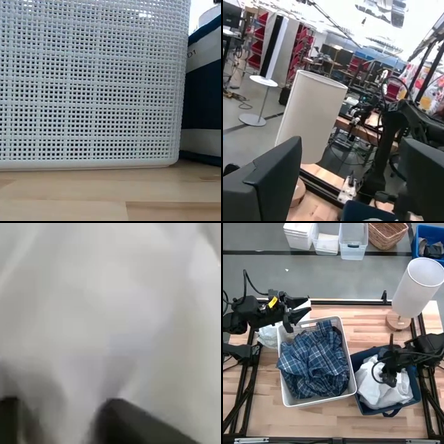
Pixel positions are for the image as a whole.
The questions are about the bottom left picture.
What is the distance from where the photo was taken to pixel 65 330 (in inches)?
4.22

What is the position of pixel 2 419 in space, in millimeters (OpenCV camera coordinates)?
(-22, 17, 89)

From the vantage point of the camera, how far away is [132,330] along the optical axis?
0.113 metres

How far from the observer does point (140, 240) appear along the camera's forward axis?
0.390ft

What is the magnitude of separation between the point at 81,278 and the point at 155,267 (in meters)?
0.019

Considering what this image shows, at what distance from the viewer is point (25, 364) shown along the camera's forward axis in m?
0.105

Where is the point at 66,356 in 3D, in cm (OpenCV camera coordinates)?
(-1.0, 0.5, 10.5)

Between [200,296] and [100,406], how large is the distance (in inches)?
1.59

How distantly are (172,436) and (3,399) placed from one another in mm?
38

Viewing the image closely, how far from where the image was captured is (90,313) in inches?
4.33

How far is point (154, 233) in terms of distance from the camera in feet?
0.394

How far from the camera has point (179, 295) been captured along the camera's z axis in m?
0.122

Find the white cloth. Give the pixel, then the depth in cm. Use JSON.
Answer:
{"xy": [58, 443], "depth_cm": 10.4}

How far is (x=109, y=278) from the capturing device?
114mm
